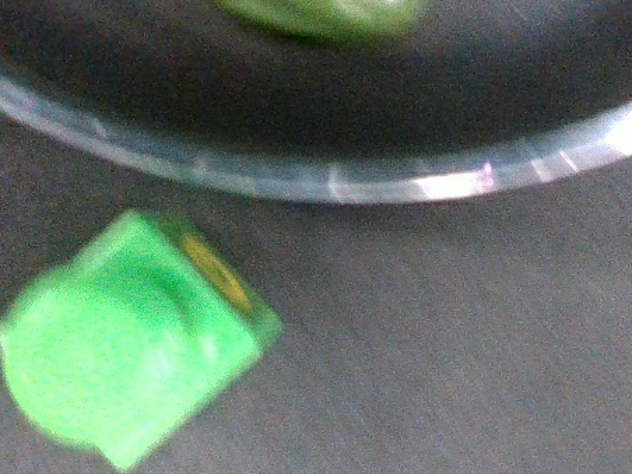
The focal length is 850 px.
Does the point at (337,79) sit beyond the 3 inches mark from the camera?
yes
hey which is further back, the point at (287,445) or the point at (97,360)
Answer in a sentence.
The point at (287,445) is deeper.
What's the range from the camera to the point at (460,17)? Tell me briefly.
Somewhere near 6.7 inches.
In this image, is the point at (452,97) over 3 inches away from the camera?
yes
